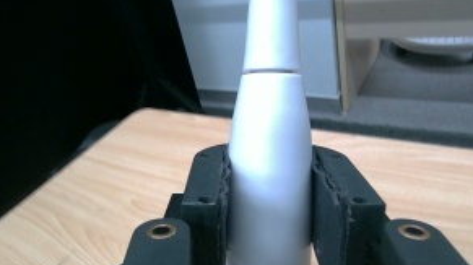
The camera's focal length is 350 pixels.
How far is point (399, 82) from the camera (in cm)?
159.6
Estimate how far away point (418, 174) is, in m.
0.352
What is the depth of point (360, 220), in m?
0.074
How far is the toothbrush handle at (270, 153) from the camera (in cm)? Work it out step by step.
Physical span ~ 2.2 cm
Edges: (227, 152), (310, 154)
Span in pixels = sqrt((310 - 227)**2 + (154 - 152)**2) = 83 px
Distance = focal length * physical span / span in pixels = 350 * 2.2 / 83 = 9.3 cm
